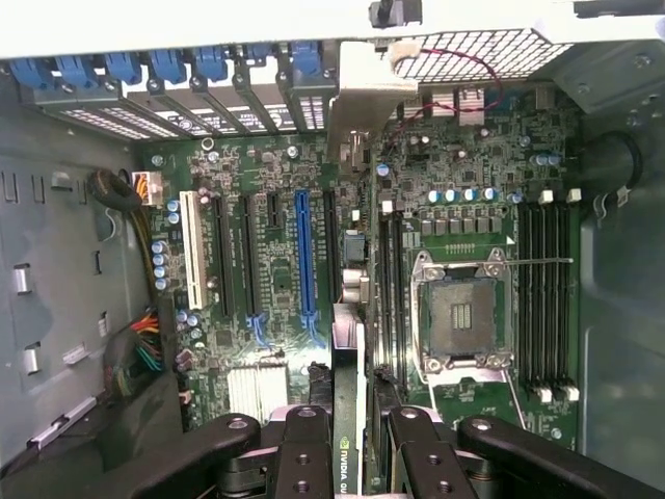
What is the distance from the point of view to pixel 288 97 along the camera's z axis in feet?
0.680

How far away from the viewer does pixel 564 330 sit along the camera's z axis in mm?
309

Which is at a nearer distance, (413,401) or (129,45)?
(129,45)

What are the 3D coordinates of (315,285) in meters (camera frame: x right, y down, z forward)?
(-0.012, 0.023, 0.306)

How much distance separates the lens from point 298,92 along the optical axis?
0.196 meters

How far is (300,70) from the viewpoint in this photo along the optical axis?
0.599 feet

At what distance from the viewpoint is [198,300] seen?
29.8 cm

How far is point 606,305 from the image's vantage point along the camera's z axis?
28.2 cm

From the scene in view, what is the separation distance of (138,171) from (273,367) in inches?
7.01

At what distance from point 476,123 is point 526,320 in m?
0.151

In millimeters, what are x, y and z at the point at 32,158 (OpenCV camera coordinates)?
(-146, -47, 198)

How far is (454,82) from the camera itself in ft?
0.853

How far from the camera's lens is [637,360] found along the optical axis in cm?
25.3

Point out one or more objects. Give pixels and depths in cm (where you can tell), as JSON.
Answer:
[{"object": "motherboard", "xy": [468, 217], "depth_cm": 30.3}, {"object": "gpu", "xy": [347, 312]}]

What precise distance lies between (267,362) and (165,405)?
7.6 centimetres

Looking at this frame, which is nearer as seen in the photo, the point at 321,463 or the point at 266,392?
the point at 321,463

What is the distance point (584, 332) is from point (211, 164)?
1.003 ft

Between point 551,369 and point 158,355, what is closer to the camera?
point 158,355
